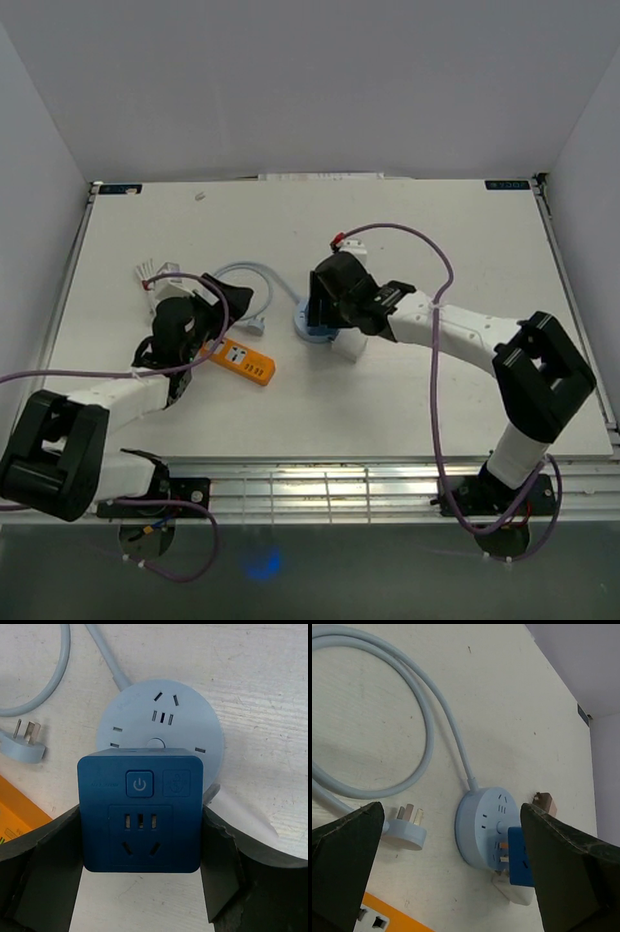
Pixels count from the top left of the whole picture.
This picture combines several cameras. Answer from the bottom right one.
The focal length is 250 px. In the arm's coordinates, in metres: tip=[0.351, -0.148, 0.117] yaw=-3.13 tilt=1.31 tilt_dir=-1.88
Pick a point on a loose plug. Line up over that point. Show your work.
Loose plug: at (405, 830)
Where the gripper would land: (364, 820)
Offset right in the picture: about 0.019 m
Offset up in the picture: about -0.009 m
Picture right, in the arm's axes = (cos(yaw), sin(yaw)) = (cos(-3.13), sin(-3.13)) = (-1.000, -0.012)
Picture up, in the arm's axes = (-sin(yaw), cos(yaw)) = (0.012, -1.000)
Move = offset right * picture right + offset up * picture up = 0.019 * (-1.000, -0.012) + (-0.009) * (0.012, -1.000) = (-0.019, 0.009) m
Target = tip + move = (0.351, -0.148) + (-0.019, 0.009) = (0.332, -0.139) m
Length of the move = sqrt((-0.019)^2 + 0.009^2) = 0.021 m
Lined up already (within 0.02 m)? 0.021 >= 0.02, so no
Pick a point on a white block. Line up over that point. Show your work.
White block: at (513, 893)
Where the gripper would land: (364, 820)
Offset right in the picture: about 0.202 m
Offset up in the picture: about -0.078 m
Picture right, in the arm's axes = (cos(yaw), sin(yaw)) = (cos(-3.13), sin(-3.13)) = (-1.000, -0.012)
Picture up, in the arm's axes = (-sin(yaw), cos(yaw)) = (0.012, -1.000)
Move = offset right * picture right + offset up * picture up = 0.202 * (-1.000, -0.012) + (-0.078) * (0.012, -1.000) = (-0.203, 0.076) m
Target = tip + move = (0.351, -0.148) + (-0.203, 0.076) = (0.148, -0.072) m
Length of the move = sqrt((-0.203)^2 + 0.076^2) = 0.217 m
Lined up already (within 0.02 m)? 0.217 >= 0.02, so no
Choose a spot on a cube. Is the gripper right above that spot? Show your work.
Cube: at (521, 856)
Where the gripper would land: (364, 820)
Offset right in the picture: about 0.134 m
Offset up in the picture: about -0.031 m
Picture right, in the arm's axes = (cos(yaw), sin(yaw)) = (cos(-3.13), sin(-3.13)) = (-1.000, -0.012)
Picture up, in the arm's axes = (-sin(yaw), cos(yaw)) = (0.012, -1.000)
Move = offset right * picture right + offset up * picture up = 0.134 * (-1.000, -0.012) + (-0.031) * (0.012, -1.000) = (-0.134, 0.029) m
Target = tip + move = (0.351, -0.148) + (-0.134, 0.029) = (0.217, -0.119) m
Length of the move = sqrt((-0.134)^2 + 0.029^2) = 0.137 m
Lined up (within 0.02 m)? 0.137 >= 0.02, so no
